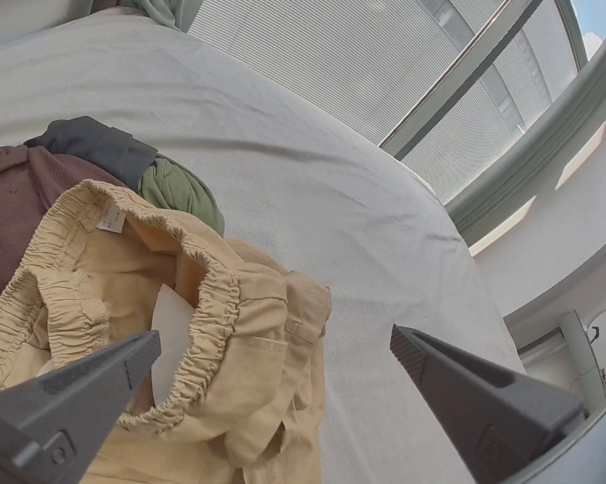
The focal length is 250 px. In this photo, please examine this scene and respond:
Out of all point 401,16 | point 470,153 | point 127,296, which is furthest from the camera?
point 470,153

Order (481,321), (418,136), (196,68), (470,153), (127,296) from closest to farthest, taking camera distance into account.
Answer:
(127,296)
(196,68)
(481,321)
(418,136)
(470,153)

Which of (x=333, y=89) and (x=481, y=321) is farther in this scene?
(x=333, y=89)

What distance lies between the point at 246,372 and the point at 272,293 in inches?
2.07

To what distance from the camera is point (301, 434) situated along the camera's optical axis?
0.672 feet

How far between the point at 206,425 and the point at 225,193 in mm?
308

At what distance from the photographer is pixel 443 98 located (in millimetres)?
1162

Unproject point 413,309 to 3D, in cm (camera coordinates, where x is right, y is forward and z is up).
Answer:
(23.7, 51.3, -14.6)

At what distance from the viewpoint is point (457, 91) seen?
3.618ft

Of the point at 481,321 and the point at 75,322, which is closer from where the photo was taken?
the point at 75,322

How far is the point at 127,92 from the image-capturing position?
333 mm

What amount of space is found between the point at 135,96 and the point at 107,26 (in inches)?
16.25

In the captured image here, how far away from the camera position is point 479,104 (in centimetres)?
119.3

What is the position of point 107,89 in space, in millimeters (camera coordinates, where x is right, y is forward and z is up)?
(-344, 304, 265)

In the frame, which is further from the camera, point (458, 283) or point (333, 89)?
point (333, 89)

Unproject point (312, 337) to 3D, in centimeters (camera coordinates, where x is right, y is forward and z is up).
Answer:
(0.9, 21.1, -8.3)

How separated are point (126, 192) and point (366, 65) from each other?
1.325m

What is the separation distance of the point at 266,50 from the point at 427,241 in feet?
3.474

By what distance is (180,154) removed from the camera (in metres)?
0.342

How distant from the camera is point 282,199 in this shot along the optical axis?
441mm

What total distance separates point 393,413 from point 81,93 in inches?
27.83

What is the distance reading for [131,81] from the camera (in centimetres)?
35.6

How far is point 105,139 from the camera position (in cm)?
20.6
